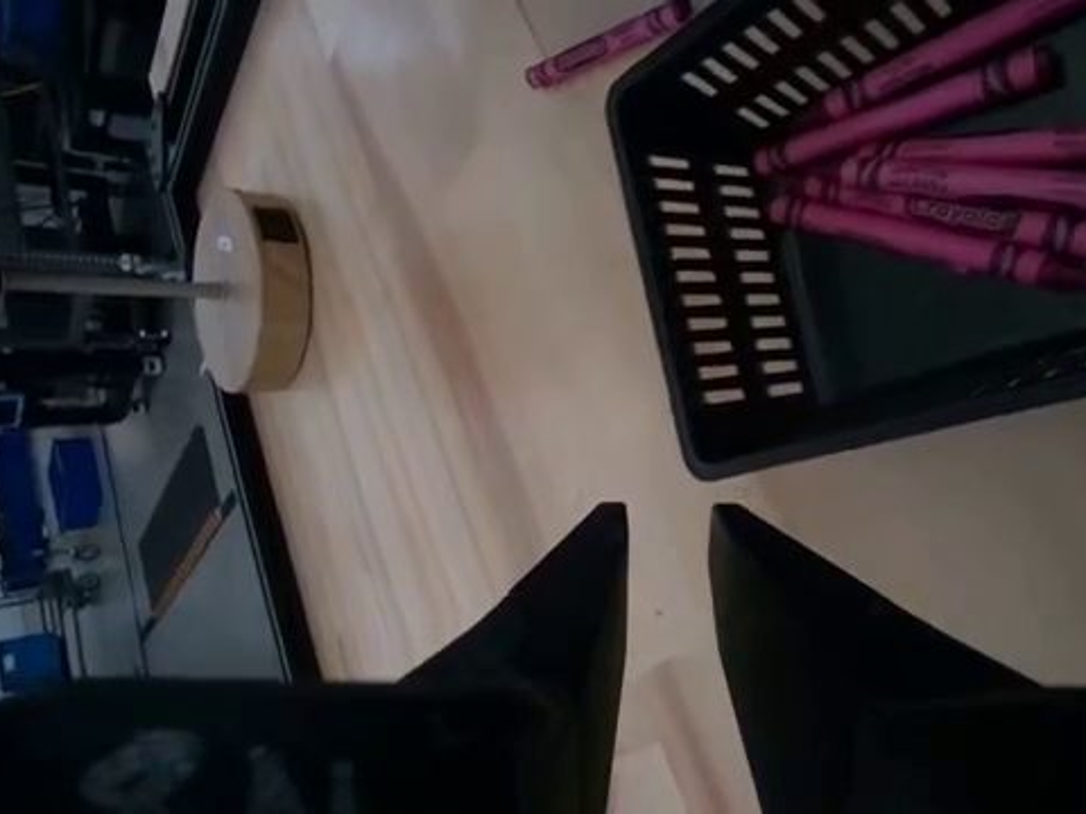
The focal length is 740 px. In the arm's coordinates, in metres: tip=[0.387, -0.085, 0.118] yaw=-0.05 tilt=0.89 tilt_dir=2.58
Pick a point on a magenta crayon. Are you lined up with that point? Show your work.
Magenta crayon: pixel (1023, 71)
Going straight down, the gripper lands at: (980, 497)
Offset right in the image ≈ 0.018 m
Offset up in the image ≈ 0.103 m
Image right, in the arm's axes = (cos(yaw), sin(yaw)) = (cos(-0.05), sin(-0.05)) = (0.999, -0.050)
Image up, in the arm's axes = (-sin(yaw), cos(yaw)) = (0.050, 0.999)
Move = offset right × image right + offset up × image up = 0.018 × (0.999, -0.050) + 0.103 × (0.050, 0.999) = (0.023, 0.102) m
Goal = tip + move = (0.387, -0.085) + (0.023, 0.102) = (0.410, 0.017) m
Distance to move = √(0.023² + 0.102²) = 0.105 m
Lined up (within 0.02 m)? 0.105 ≥ 0.02, so no
